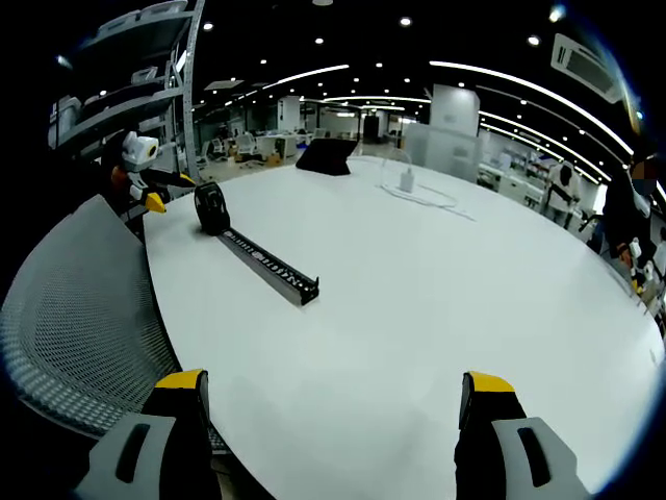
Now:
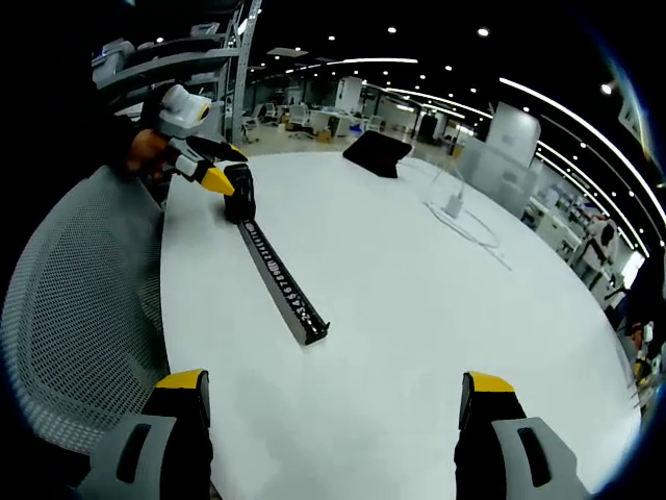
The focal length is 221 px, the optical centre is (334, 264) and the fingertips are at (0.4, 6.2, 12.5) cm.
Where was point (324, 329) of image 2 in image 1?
[315, 287]
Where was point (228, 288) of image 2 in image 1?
[220, 281]
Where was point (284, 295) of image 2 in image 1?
[273, 271]
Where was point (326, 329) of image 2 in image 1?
[316, 286]
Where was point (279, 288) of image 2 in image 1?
[267, 268]
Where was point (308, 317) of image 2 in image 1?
[298, 281]
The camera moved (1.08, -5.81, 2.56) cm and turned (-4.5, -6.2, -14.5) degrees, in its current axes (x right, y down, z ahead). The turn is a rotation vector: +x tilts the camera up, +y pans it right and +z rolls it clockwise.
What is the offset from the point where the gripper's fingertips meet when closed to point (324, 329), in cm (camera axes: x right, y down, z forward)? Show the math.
Same point in image 1: (315, 287)
Lens distortion: small
Corrected for the turn = (315, 287) rotated by (4.5, 6.2, 14.5) degrees = (336, 267)
Parallax in y = 267 − 329 = -62 px
Pixels from centre = 267 − 264 = 3 px
Depth = (focal length × move down − pixels from centre × move ahead) / parallax = (221 × (-5.81) − 3 × 2.56) / (-62) = (-1284.01 − 7.68) / (-62) = -1291.69 / (-62) = 20.8 cm
Right of the camera ≈ -1.0 cm
Down from the camera ≈ 6.3 cm
Offset = (right, down, depth) − fingertips = (-1.0, 6.3, 20.8) − (0.4, 6.2, 12.5) = (-1.4, 0.1, 8.3) cm
Would closing now pinch that exact spot? no
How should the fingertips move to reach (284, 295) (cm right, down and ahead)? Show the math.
Same point in image 1: (273, 271)
Lens distortion: small
Corrected for the turn = (273, 271) rotated by (4.5, 6.2, 14.5) degrees = (300, 242)
Parallax in y = 242 − 295 = -53 px
Pixels from centre = 242 − 264 = -22 px
Depth = (focal length × move down − pixels from centre × move ahead) / parallax = (221 × (-5.81) − (-22) × 2.56) / (-53) = (-1284.01 − (-56.32)) / (-53) = -1227.69 / (-53) = 23.2 cm
Right of the camera ≈ -5.4 cm
Down from the camera ≈ 3.3 cm
Offset = (right, down, depth) − fingertips = (-5.4, 3.3, 23.2) − (0.4, 6.2, 12.5) = (-5.8, -2.9, 10.7) cm
Would closing now pinch that exact spot? no
